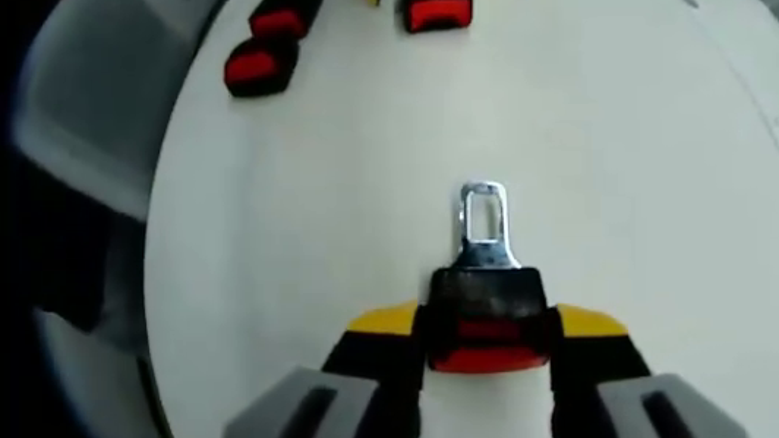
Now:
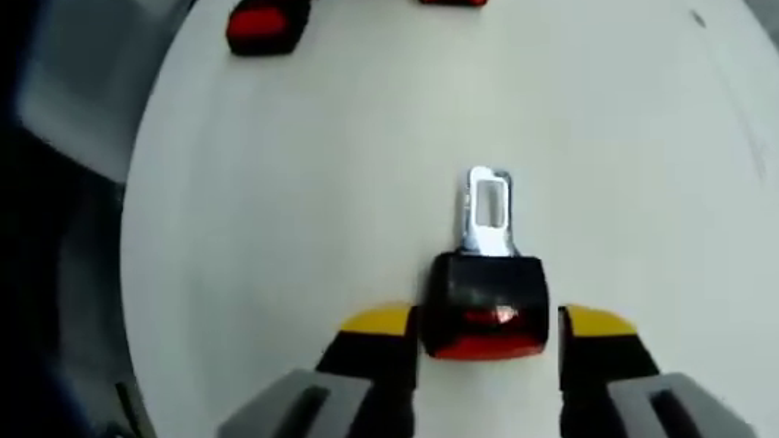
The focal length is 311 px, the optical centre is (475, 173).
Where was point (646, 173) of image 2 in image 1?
[651, 166]
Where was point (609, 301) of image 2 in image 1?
[624, 302]
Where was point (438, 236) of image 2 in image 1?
[438, 252]
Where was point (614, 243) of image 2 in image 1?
[623, 242]
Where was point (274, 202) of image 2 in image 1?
[281, 232]
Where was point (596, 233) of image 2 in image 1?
[603, 234]
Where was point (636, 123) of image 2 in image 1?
[635, 117]
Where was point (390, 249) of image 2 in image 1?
[391, 268]
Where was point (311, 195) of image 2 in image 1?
[314, 222]
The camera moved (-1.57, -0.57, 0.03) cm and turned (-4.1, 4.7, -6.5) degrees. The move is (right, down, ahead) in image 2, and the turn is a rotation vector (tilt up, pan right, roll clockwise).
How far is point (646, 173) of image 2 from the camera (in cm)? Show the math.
In image 1: (651, 166)
Lens distortion: too large to triangulate
Depth ≈ 18.9 cm
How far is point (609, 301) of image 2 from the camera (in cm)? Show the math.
In image 1: (624, 302)
Lens distortion: too large to triangulate
Depth ≈ 15.2 cm
